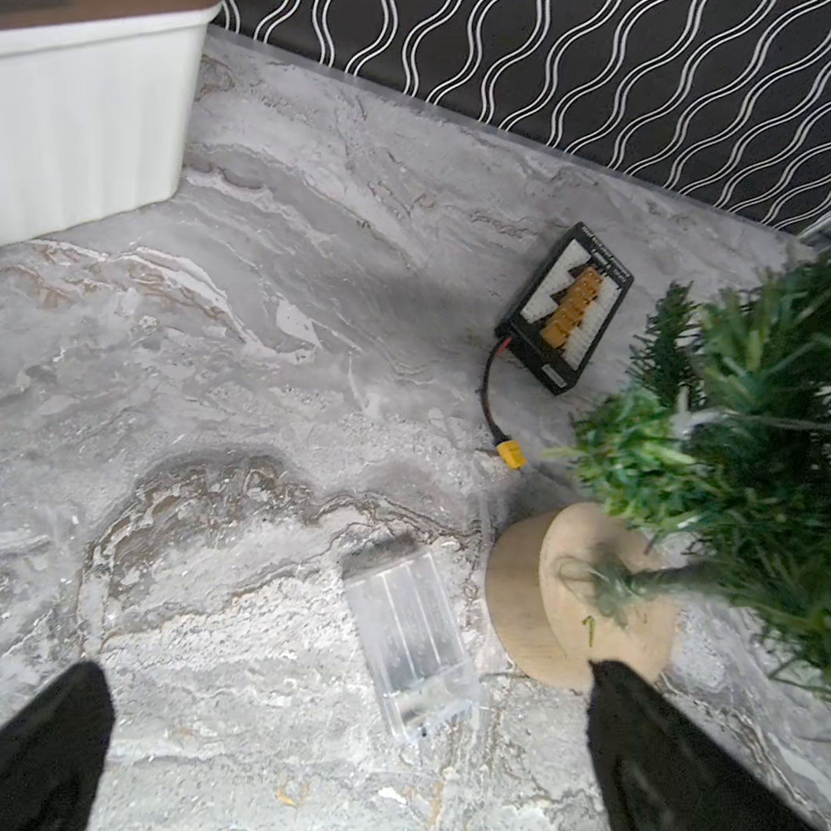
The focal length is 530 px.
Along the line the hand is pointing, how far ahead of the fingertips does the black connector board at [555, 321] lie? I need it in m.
0.31 m
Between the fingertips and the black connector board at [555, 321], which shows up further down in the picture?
the fingertips
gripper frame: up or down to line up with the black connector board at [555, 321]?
down
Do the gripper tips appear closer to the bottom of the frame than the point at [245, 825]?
no
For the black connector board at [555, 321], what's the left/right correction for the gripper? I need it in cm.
right 15 cm
